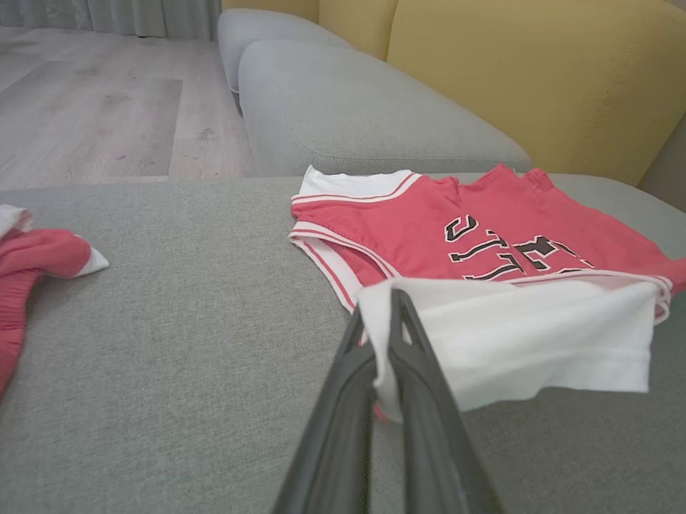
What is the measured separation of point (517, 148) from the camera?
2.522 feet

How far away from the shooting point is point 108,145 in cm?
129.6

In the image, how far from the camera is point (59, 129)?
136.0 centimetres

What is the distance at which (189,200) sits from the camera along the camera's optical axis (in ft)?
1.187

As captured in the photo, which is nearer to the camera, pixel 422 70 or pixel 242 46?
pixel 422 70

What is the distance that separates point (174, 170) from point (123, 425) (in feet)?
3.830

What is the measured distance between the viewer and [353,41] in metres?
1.848

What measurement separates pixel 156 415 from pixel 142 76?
2351 mm

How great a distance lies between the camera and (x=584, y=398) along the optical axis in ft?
0.704

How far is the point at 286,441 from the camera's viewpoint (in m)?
0.180

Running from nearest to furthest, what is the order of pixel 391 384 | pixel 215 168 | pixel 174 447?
pixel 391 384
pixel 174 447
pixel 215 168

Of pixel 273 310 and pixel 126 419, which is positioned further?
pixel 273 310

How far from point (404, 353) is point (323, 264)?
0.215m

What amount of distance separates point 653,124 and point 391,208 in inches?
30.13

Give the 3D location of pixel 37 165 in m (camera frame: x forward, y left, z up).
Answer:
(1.131, 0.920, 0.275)

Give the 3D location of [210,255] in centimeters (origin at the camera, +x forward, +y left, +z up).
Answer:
(28.8, 10.4, 0.1)

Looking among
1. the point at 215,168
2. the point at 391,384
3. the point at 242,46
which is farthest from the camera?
the point at 242,46

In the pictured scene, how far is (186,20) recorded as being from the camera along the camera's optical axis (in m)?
3.001

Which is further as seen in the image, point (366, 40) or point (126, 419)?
point (366, 40)

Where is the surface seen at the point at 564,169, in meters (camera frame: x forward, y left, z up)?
(0.759, -0.511, 0.205)

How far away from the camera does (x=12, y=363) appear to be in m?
0.198

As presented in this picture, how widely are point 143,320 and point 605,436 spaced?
11.99 inches

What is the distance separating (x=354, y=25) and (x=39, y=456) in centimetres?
210.3
